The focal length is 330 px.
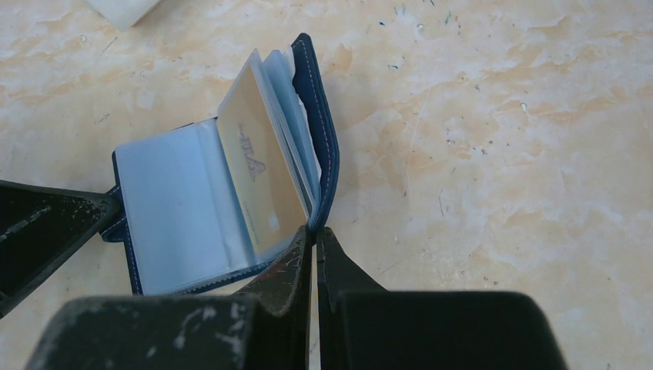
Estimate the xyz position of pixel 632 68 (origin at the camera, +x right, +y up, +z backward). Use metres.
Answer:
(0.190, 0.073, -0.205)

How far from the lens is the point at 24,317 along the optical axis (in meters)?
0.195

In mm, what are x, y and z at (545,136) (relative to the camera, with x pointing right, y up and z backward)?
(132, 30, -199)

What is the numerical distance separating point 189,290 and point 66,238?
0.223 feet

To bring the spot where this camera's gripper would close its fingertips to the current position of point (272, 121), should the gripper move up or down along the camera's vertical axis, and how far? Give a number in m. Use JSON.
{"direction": "up", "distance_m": 0.053}

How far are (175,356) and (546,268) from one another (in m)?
0.205

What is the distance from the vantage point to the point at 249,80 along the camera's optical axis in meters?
0.172

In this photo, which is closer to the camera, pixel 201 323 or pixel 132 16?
pixel 201 323

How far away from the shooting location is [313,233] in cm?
13.5

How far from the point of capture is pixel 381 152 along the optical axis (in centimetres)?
20.4

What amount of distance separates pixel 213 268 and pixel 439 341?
0.178m

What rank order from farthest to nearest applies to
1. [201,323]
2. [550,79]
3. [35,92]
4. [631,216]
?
1. [35,92]
2. [550,79]
3. [631,216]
4. [201,323]

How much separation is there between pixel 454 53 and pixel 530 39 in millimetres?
50

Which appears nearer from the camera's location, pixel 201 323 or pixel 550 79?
pixel 201 323

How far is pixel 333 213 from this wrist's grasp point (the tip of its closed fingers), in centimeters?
4.9

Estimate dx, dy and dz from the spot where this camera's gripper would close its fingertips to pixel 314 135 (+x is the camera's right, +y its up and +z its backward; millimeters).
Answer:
(-2, 46, -13)

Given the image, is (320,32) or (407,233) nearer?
(407,233)

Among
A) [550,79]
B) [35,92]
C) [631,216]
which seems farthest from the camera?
[35,92]

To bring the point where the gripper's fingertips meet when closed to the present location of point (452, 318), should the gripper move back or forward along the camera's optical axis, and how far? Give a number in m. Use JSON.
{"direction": "back", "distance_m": 0.117}

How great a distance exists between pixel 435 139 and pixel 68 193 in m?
0.211

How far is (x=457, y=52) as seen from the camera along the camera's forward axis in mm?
216

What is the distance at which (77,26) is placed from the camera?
0.243 metres

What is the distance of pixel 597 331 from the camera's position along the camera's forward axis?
6.79 inches

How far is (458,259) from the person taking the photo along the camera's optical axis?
186mm

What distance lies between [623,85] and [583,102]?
0.089 ft

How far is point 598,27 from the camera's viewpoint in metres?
0.213

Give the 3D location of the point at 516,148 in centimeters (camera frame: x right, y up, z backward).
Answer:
(11.4, 2.3, -19.8)
